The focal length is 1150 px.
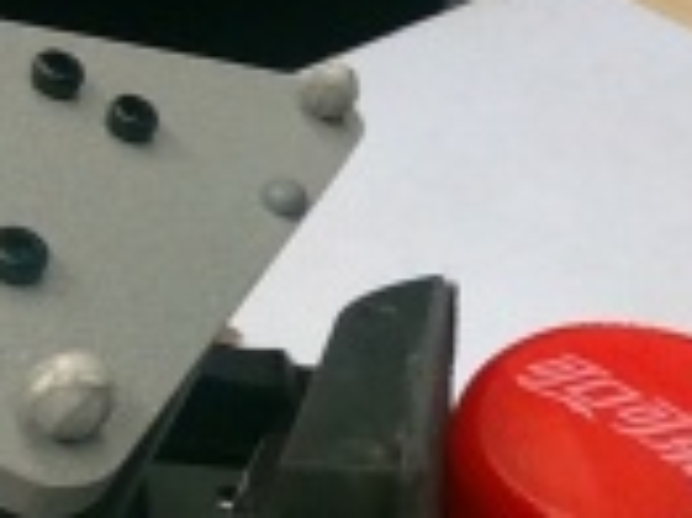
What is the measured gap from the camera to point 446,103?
539 millimetres

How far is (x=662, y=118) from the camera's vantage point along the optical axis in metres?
0.52

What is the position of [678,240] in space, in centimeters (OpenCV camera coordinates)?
(13.4, -0.8, 44.9)

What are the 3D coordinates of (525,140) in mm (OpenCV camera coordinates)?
(81, -53, 509)

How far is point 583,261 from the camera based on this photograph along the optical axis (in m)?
0.44

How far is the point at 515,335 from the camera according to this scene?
414 millimetres

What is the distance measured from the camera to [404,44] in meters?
0.58

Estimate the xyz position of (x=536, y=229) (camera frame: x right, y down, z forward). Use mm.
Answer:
(78, -12, 459)

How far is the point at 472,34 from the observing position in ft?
1.94

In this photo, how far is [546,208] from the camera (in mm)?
469

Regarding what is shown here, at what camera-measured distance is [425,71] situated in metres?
0.56

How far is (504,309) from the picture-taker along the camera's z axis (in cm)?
42.4
